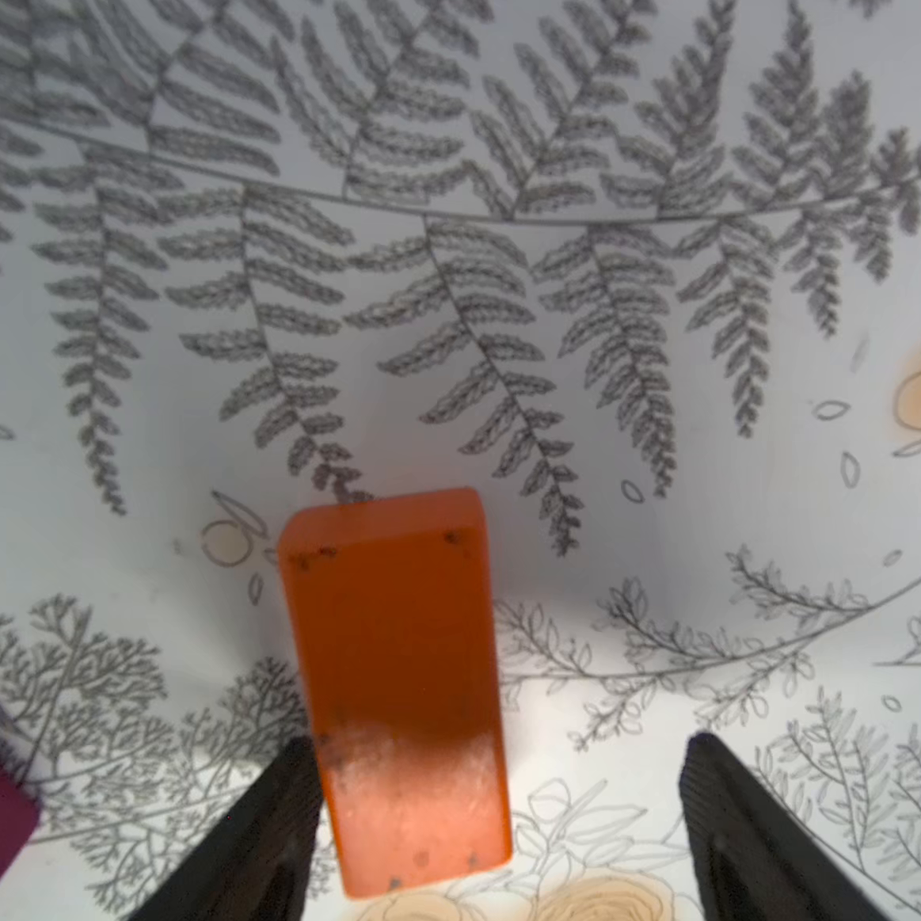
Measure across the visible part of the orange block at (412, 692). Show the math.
Actual size ≈ 2.8 cm
Edge pixels: (309, 707), (496, 681)
Size in the image = √((496 - 309)² + (707 - 681)²) = 189 px
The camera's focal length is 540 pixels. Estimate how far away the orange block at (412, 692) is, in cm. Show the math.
Depth = focal length · actual size / size in the image = 540 · 2.8 / 189 = 8.0 cm
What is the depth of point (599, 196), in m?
0.081
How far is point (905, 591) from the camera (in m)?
0.109
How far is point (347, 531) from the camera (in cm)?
7.6
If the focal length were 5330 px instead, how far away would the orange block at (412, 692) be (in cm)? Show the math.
Depth = focal length · actual size / size in the image = 5330 · 2.8 / 189 = 79.0 cm
